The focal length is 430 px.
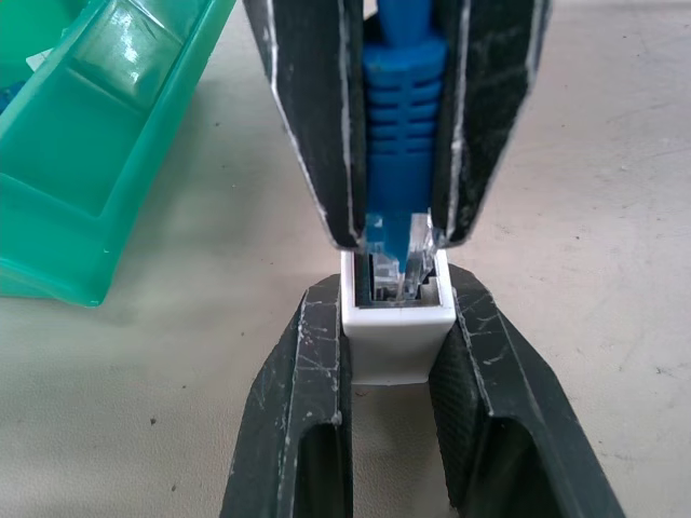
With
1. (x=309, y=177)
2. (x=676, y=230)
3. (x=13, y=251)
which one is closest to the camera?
(x=309, y=177)

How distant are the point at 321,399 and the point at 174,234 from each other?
73 millimetres

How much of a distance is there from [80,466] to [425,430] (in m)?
0.070

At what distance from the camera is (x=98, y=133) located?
95 millimetres

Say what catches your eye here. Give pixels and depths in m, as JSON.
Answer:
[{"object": "white coupler", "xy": [394, 336], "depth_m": 0.074}]

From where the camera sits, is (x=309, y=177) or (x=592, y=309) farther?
(x=592, y=309)

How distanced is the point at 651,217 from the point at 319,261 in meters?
0.086

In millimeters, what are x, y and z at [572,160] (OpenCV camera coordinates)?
(65, -29, 121)

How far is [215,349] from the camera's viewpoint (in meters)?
0.096

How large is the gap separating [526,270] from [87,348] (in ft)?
0.345

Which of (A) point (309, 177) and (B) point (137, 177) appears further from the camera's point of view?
(B) point (137, 177)

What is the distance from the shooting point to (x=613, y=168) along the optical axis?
118 millimetres

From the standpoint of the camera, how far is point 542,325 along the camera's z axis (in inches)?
3.70

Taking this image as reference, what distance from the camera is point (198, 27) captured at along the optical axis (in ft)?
0.405

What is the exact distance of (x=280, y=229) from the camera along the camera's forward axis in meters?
0.112

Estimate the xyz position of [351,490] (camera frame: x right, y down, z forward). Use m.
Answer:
(0.001, 0.036, 0.067)

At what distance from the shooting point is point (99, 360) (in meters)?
0.096

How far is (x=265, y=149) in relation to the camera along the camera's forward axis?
12.9cm
